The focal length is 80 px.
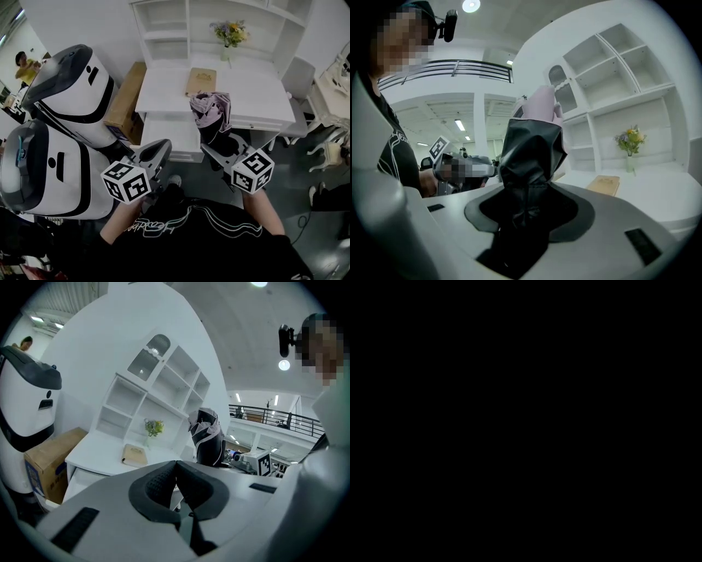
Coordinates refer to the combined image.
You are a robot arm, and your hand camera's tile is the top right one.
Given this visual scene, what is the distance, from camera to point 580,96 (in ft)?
1.858

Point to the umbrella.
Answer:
(535,142)

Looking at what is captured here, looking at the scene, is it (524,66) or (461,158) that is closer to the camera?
(461,158)

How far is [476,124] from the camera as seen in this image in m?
1.418

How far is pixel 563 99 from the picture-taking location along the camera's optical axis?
708mm

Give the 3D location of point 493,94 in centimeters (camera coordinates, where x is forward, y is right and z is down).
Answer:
(167.0, -78.7, -104.6)

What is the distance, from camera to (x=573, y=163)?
839 mm

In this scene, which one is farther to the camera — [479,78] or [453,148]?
[479,78]

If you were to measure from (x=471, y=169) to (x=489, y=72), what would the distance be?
9.240ft

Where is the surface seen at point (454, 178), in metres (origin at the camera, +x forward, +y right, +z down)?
(0.148, -0.175, 0.093)

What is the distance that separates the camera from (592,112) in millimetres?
547

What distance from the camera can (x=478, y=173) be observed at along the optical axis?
153mm

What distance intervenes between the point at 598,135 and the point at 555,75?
0.769 m

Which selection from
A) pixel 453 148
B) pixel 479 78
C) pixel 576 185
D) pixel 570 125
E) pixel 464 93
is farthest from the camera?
pixel 479 78

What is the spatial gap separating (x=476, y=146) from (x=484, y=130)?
1.081 feet

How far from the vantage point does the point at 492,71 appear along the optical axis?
1.910 metres

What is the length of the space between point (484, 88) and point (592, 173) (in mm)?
2361

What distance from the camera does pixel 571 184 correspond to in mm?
547
